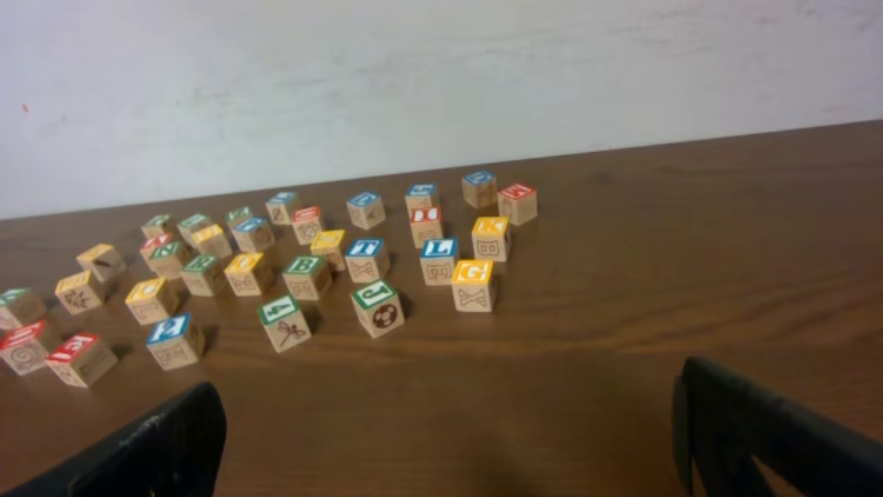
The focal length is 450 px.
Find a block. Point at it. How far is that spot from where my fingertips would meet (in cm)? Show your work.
Where the fingertips would meet: pixel (436, 411), depth ~ 9.5 cm
Block: pixel (375, 298), depth ~ 34.7 cm
Ahead = object depth - fingertip depth = 34.7 - 9.5 = 25.2 cm
Right of the fingertips ~ -4.7 cm
Down from the fingertips ~ 0.6 cm
Total distance = sqrt(ahead**2 + right**2 + down**2) = sqrt(25.2**2 + (-4.7)**2 + 0.6**2) = 25.6 cm
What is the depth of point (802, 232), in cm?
37.4
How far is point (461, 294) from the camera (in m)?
0.354
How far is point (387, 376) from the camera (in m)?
0.320
